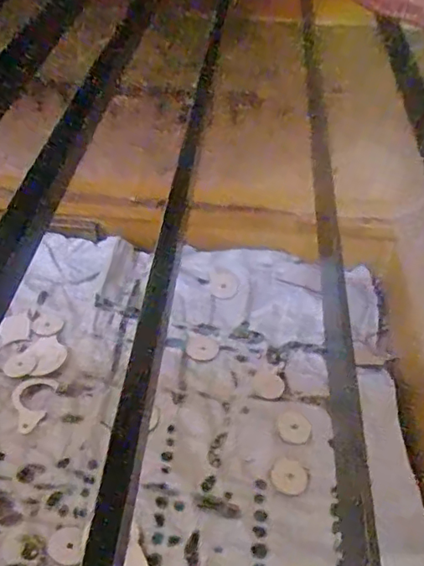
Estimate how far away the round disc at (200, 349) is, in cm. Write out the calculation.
Endpoints: (185, 347), (219, 347)
Actual size ≈ 3.5 cm
Size in pixels = 219 - 185 = 34 px
Focal length ≈ 530 px
Distance = focal length · actual size / size in pixels = 530 · 3.5 / 34 = 54.6 cm
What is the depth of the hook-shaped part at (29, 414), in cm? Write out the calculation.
Endpoints: (46, 377), (22, 434)
Actual size ≈ 5.6 cm
Size in pixels = √((46 - 22)² + (434 - 377)²) = 62 px
Distance = focal length · actual size / size in pixels = 530 · 5.6 / 62 = 47.9 cm
